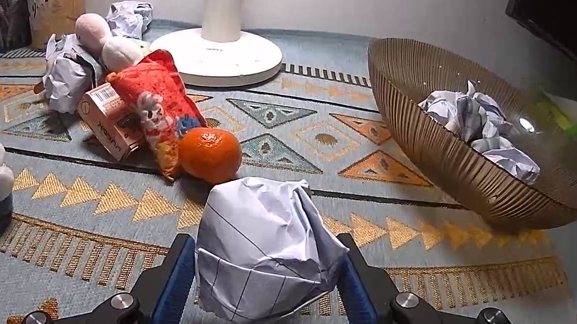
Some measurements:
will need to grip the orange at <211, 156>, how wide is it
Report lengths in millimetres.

The span of the orange at <211, 156> from edge to edge is 38 mm.

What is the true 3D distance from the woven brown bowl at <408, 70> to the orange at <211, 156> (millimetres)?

The direct distance between the woven brown bowl at <408, 70> and the orange at <211, 156> works out to 253 mm.

